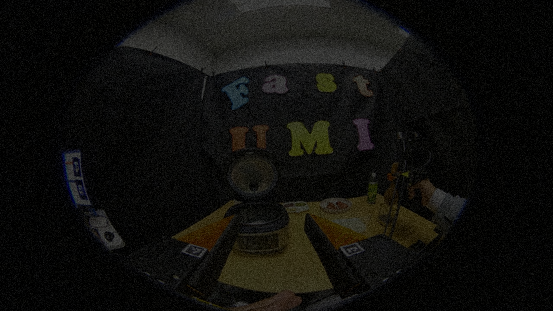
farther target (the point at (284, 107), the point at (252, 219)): The point at (284, 107)
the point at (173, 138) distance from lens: 31 inches
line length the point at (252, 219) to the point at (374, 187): 28 inches
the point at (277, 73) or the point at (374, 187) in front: The point at (374, 187)
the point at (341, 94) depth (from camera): 40 inches
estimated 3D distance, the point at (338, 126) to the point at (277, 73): 30 inches
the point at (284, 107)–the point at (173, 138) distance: 36 inches
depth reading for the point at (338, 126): 40 inches
